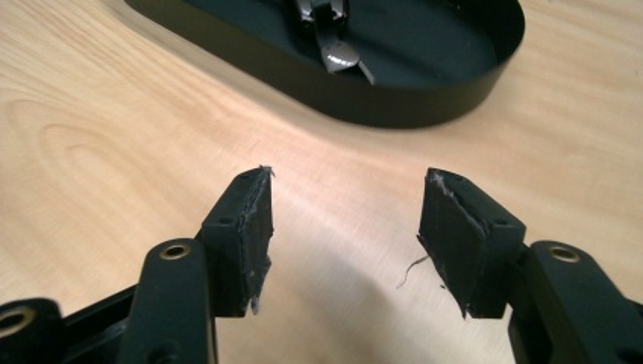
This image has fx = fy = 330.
Of the spot at column 222, row 275 and the spot at column 399, row 169, the camera is closer to the spot at column 222, row 275.
Checking the spot at column 249, row 47 against the spot at column 404, row 240, the one with less depth is the spot at column 404, row 240.
From the look of it, the tray at column 423, row 106 is 6 inches from the camera.
From where the picture was taken, the spot at column 275, row 342 is about 5 inches away.
The actual distance between the tray at column 423, row 106 and the spot at column 275, row 342 is close to 5 inches.
The distance from the camera to the spot at column 454, row 260 comes out to 3 inches.
The distance between the lens and the spot at column 28, row 164 is 6 inches.
Taking depth into account, the spot at column 249, row 47 and the spot at column 222, row 275 are 6 inches apart.
